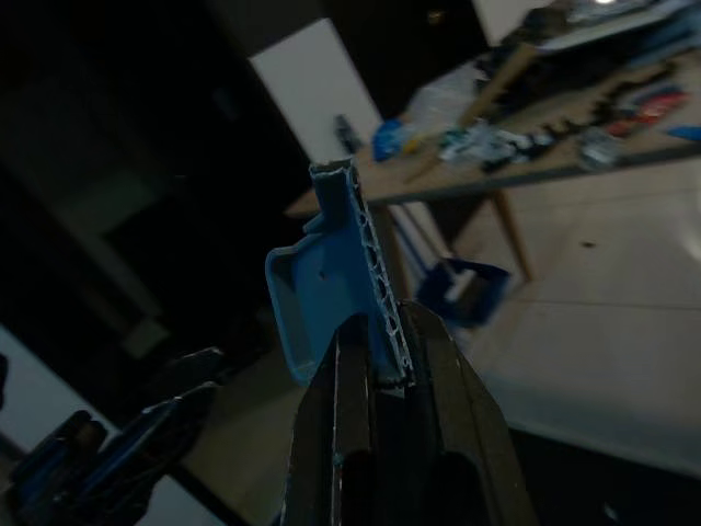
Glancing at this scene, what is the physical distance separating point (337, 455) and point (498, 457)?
0.024 metres

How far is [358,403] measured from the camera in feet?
0.243

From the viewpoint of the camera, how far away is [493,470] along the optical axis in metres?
0.064

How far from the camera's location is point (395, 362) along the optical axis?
88 mm

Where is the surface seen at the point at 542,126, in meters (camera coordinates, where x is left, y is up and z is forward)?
(-0.226, 0.149, 0.518)

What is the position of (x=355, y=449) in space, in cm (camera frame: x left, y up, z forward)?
(-0.1, -2.9, 6.6)

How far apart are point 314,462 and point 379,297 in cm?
3.6

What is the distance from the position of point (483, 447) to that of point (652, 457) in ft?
3.216

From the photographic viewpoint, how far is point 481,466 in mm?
65

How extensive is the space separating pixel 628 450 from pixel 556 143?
677 mm

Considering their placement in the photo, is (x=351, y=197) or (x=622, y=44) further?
(x=622, y=44)

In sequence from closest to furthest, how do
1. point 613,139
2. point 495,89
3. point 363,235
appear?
1. point 363,235
2. point 613,139
3. point 495,89

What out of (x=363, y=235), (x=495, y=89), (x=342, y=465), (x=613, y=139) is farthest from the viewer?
(x=495, y=89)

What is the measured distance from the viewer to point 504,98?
25.49 inches

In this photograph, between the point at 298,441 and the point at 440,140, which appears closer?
the point at 298,441

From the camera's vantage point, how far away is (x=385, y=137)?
2.725 ft

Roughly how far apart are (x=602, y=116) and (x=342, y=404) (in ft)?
1.676

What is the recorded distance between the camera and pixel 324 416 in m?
0.073

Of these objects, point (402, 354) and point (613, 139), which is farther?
point (613, 139)

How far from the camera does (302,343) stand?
0.446ft

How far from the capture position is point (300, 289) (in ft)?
0.457

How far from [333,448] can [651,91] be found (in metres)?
0.542

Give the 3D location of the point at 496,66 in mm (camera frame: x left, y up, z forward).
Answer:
(-218, 277, 655)
